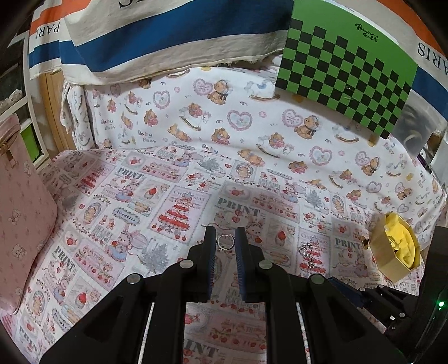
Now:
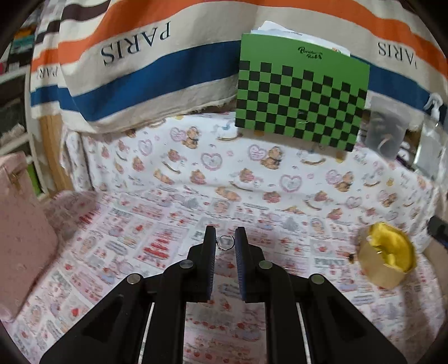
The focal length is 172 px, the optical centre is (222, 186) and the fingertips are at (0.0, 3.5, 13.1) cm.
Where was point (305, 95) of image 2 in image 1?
[355, 72]
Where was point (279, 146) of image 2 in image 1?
[316, 116]
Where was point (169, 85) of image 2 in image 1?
[199, 32]
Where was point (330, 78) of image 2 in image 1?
[381, 63]
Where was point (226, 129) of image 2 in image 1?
[262, 88]
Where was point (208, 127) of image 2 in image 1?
[240, 82]
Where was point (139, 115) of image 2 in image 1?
[157, 64]
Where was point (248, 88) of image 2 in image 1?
[297, 49]
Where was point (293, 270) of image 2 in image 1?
[317, 249]
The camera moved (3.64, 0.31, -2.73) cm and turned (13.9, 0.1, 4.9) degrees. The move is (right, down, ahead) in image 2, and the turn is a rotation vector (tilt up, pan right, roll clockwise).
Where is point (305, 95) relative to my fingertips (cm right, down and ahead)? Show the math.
Match in image 1: (355, 72)
Lens distortion: too large to triangulate
Depth ≈ 17.0 cm
Right of the camera ≈ 10.1 cm
Down from the camera ≈ -11.1 cm
From the fingertips = (right, down, depth) − fingertips = (10.1, -11.1, 17.0) − (0.0, 3.5, 13.1) = (10.1, -14.6, 3.9) cm
Between the fingers? no
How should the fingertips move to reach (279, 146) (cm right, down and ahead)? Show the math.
Match in image 1: (316, 116)
Lens distortion: too large to triangulate
Depth ≈ 23.6 cm
Right of the camera ≈ 8.2 cm
Down from the camera ≈ -5.9 cm
From the fingertips = (right, down, depth) − fingertips = (8.2, -5.9, 23.6) − (0.0, 3.5, 13.1) = (8.2, -9.4, 10.5) cm
Between the fingers? no
